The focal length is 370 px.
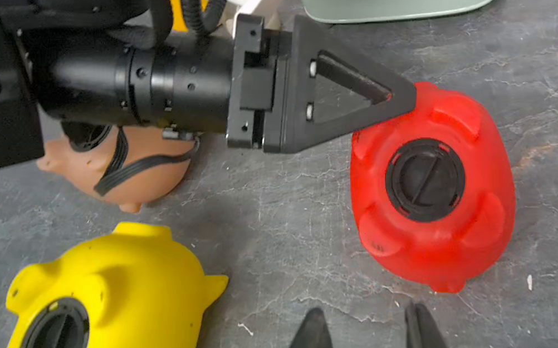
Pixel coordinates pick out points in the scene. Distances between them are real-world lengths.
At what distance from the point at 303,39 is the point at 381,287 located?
178mm

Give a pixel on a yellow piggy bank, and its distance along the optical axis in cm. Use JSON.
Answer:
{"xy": [97, 333], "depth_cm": 24.8}

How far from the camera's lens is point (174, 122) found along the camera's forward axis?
221mm

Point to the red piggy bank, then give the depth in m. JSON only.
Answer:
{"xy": [433, 183], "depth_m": 0.196}

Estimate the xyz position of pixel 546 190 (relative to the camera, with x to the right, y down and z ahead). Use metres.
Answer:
(0.196, 0.014, 0.245)

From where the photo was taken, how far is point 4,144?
208mm

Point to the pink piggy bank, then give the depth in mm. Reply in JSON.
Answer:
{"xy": [132, 176], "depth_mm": 349}

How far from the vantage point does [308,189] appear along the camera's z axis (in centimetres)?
34.1

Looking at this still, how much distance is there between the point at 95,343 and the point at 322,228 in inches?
6.14

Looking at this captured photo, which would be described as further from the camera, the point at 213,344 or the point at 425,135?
the point at 213,344

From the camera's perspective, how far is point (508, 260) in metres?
0.241

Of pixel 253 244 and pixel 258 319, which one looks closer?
pixel 258 319

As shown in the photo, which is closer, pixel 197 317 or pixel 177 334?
pixel 177 334

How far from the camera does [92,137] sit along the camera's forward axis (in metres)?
0.349

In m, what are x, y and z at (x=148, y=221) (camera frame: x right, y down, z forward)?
(-0.118, 0.038, 0.409)

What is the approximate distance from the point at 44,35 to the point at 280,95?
0.120m

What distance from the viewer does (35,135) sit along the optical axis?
0.212 m

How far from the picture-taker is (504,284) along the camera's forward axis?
0.237m

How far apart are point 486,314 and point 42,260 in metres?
0.416

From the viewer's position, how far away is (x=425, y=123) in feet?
0.666
